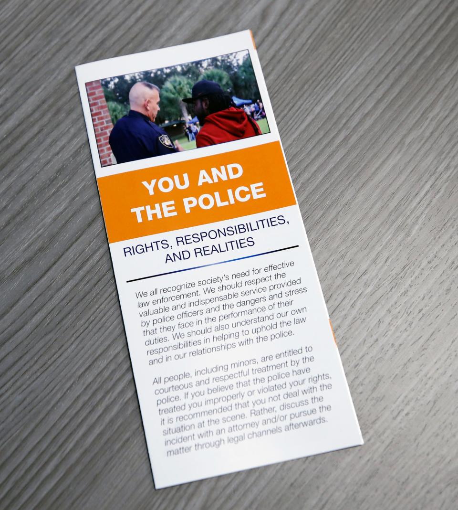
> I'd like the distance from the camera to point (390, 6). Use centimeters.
roughly 37.4cm
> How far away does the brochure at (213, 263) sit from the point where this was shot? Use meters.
roughly 0.340m
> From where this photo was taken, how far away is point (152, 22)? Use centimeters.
roughly 37.3cm
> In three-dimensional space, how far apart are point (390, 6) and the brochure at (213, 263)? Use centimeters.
roughly 16.5cm
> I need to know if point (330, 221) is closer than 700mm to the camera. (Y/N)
Y
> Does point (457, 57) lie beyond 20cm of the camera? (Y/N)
Y
